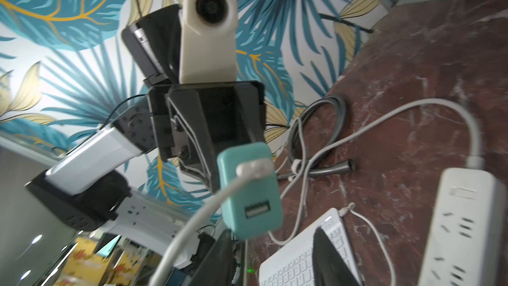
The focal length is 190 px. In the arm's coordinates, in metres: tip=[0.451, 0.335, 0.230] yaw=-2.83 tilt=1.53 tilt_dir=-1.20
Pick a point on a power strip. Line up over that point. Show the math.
Power strip: at (463, 243)
Spot straight below the gripper: (272, 238)
Gap right in the image: about 0.043 m
Gap up in the image: about 0.046 m (measured in the arm's xy plane; from this camera angle, the point appears below the landing spot)
Image right, in the arm's axes = (cos(yaw), sin(yaw)) = (cos(-2.83), sin(-2.83)) = (-0.952, -0.307)
Image up, in the arm's axes = (-sin(yaw), cos(yaw)) = (0.307, -0.952)
Move = gap right * image right + gap up * image up = 0.043 * (-0.952, -0.307) + 0.046 * (0.307, -0.952) = (-0.027, -0.057) m
Goal = tip + move = (0.451, 0.335) + (-0.027, -0.057) = (0.424, 0.278) m
Length of the move = sqrt((-0.027)^2 + (-0.057)^2) = 0.063 m
Already lined up (within 0.02 m)? 0.063 >= 0.02, so no
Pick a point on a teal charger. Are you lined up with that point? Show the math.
Teal charger: at (252, 210)
Spot straight below the gripper: (272, 238)
Gap right in the image: about 0.008 m (measured in the arm's xy plane; from this camera angle, the point appears left of the landing spot)
Gap up in the image: about 0.002 m
Image right, in the arm's axes = (cos(yaw), sin(yaw)) = (cos(-2.83), sin(-2.83)) = (-0.952, -0.307)
Image up, in the arm's axes = (-sin(yaw), cos(yaw)) = (0.307, -0.952)
Move = gap right * image right + gap up * image up = 0.008 * (-0.952, -0.307) + 0.002 * (0.307, -0.952) = (-0.007, -0.004) m
Goal = tip + move = (0.451, 0.335) + (-0.007, -0.004) = (0.444, 0.331) m
Length of the move = sqrt((-0.007)^2 + (-0.004)^2) = 0.008 m
Lined up (within 0.02 m)? 0.008 < 0.02, so yes
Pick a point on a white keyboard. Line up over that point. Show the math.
White keyboard: at (286, 283)
Spot straight below the gripper: (272, 238)
Gap right in the image: about -0.238 m (measured in the arm's xy plane; from this camera angle, the point appears right of the landing spot)
Gap up in the image: about 0.116 m (measured in the arm's xy plane; from this camera angle, the point appears below the landing spot)
Image right, in the arm's axes = (cos(yaw), sin(yaw)) = (cos(-2.83), sin(-2.83)) = (-0.952, -0.307)
Image up, in the arm's axes = (-sin(yaw), cos(yaw)) = (0.307, -0.952)
Move = gap right * image right + gap up * image up = -0.238 * (-0.952, -0.307) + 0.116 * (0.307, -0.952) = (0.262, -0.037) m
Goal = tip + move = (0.451, 0.335) + (0.262, -0.037) = (0.713, 0.298) m
Length of the move = sqrt(0.262^2 + (-0.037)^2) = 0.265 m
Already lined up (within 0.02 m)? 0.265 >= 0.02, so no
